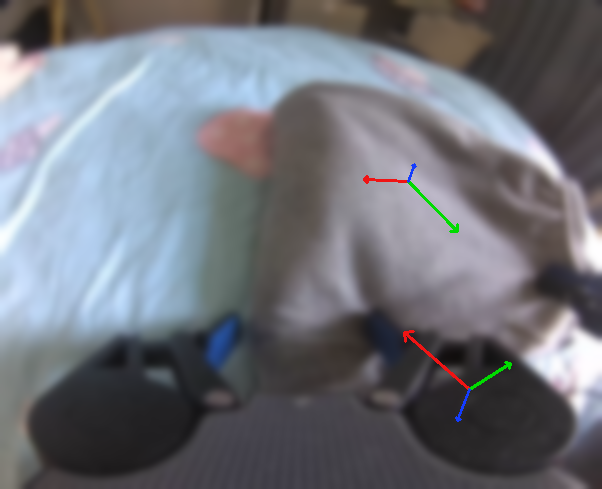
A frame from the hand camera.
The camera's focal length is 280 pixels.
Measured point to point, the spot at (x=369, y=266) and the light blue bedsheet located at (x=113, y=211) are 18.2 centimeters apart.
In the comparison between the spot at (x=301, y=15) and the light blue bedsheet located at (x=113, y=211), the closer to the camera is the light blue bedsheet located at (x=113, y=211).
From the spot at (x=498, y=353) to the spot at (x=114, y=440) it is 11.1 centimeters.
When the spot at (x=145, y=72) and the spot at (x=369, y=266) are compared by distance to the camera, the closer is the spot at (x=369, y=266).
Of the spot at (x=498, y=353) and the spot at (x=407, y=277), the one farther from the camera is the spot at (x=407, y=277).
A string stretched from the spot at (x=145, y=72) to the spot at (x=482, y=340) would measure 44.8 centimeters.
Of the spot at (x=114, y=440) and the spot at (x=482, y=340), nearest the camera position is the spot at (x=114, y=440).
